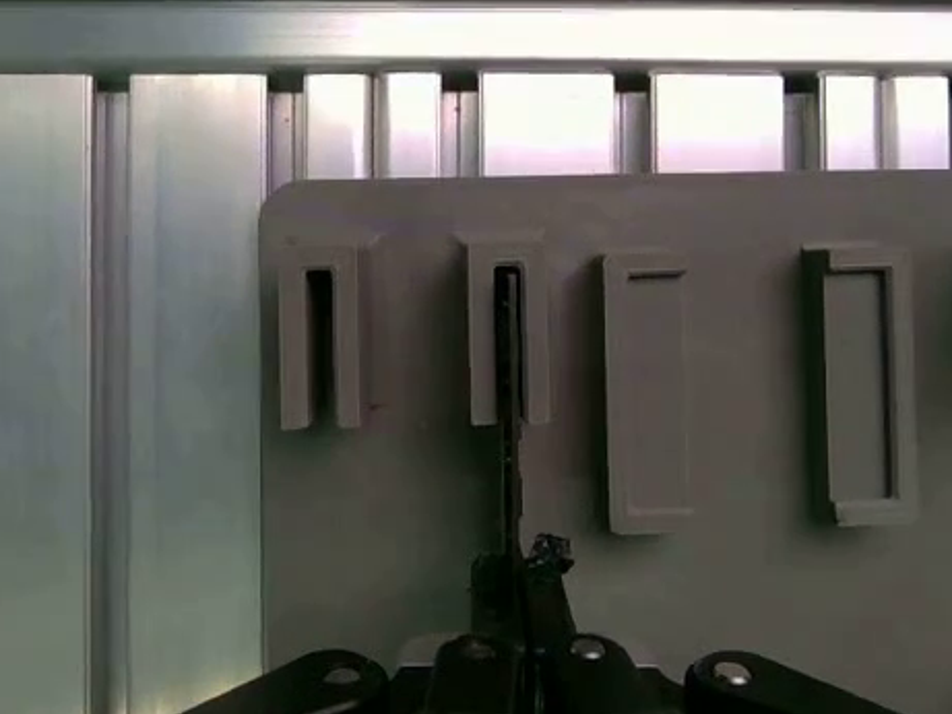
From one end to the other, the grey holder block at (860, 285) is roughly 2.3 in.
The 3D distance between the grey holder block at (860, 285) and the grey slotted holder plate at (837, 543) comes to 2.3 in.
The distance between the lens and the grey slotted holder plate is 7.1 in.
